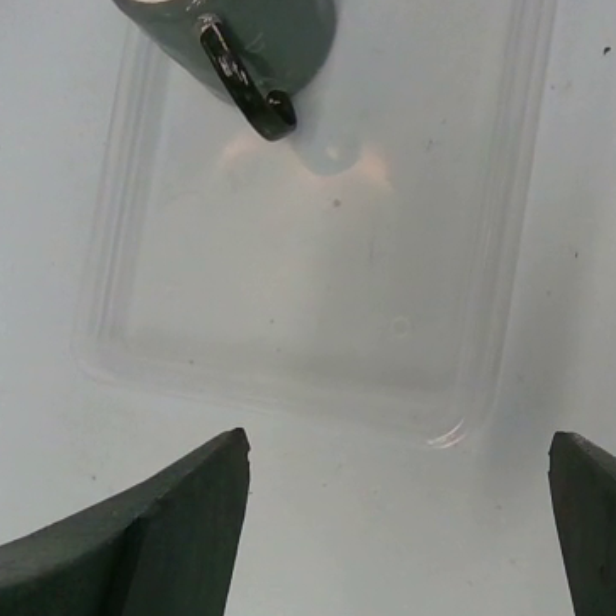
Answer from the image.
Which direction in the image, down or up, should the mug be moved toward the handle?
Down.
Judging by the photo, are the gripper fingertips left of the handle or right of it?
Right.
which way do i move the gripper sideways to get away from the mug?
Right.
